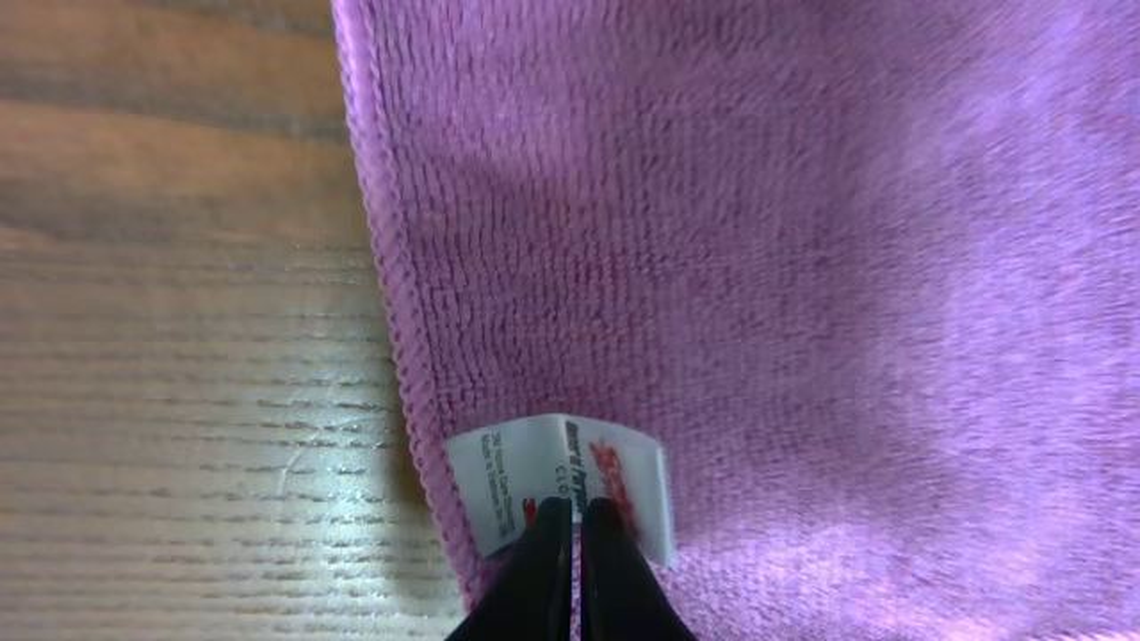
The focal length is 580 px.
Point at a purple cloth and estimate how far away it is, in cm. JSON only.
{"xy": [754, 216], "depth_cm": 9.0}
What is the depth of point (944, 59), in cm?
8.6
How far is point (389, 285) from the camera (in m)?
0.090
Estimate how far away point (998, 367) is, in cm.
9.6
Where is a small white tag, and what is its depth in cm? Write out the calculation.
Position in the image: (528, 460)
Edge pixels: (456, 481), (666, 492)
Span in the image = √((666 − 456)² + (492 − 481)²) = 210 px
Real span ≈ 3.5 cm
Depth = focal length × real span ÷ span in the image = 580 × 3.5 ÷ 210 = 9.7 cm
